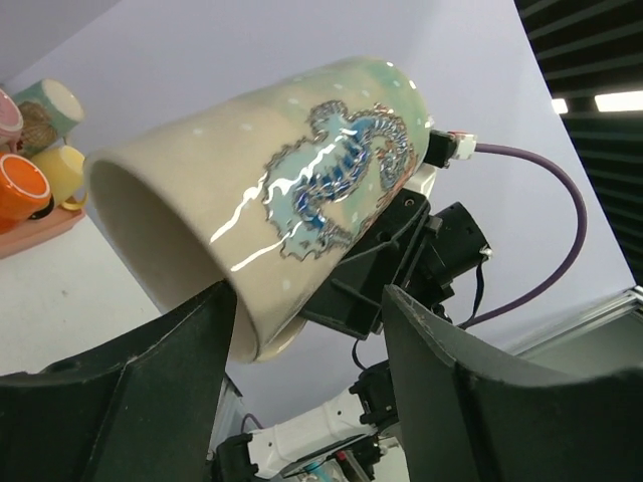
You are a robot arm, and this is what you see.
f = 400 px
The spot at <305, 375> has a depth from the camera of 94.4 cm.
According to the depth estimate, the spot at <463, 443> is 6.0 cm from the camera.
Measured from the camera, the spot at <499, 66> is 75.5 cm away.
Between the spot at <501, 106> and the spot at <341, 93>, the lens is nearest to the spot at <341, 93>.
